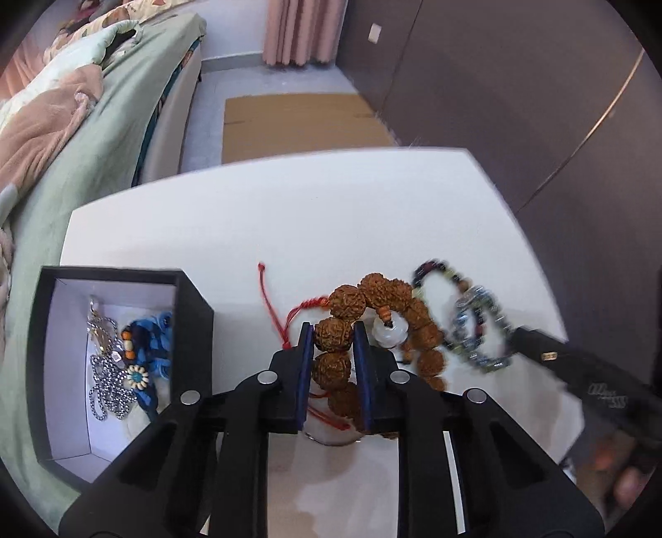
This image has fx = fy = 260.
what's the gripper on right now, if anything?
Its jaws are at a bracelet of rough, round brown beads.

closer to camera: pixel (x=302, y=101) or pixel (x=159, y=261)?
pixel (x=159, y=261)

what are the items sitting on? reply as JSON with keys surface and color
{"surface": "table", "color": "white"}

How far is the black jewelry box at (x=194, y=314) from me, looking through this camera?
around 10.5 cm

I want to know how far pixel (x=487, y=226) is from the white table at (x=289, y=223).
around 18.6 cm

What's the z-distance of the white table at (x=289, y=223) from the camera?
around 17.9 cm

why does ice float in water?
Ice is less dense than liquid water because its molecules spread out as it freezes.

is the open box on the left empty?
No, there are chains and a blue item with beads in it.

